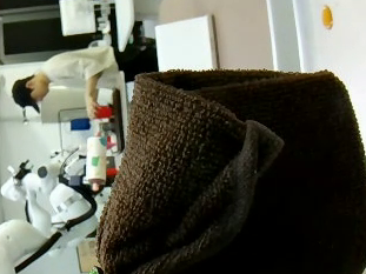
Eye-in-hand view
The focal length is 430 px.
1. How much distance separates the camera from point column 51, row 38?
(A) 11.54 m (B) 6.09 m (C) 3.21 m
(B) 6.09 m
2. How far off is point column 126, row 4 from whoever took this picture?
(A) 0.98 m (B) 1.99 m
(B) 1.99 m
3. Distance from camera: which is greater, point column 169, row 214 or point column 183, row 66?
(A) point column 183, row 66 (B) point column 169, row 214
(A) point column 183, row 66
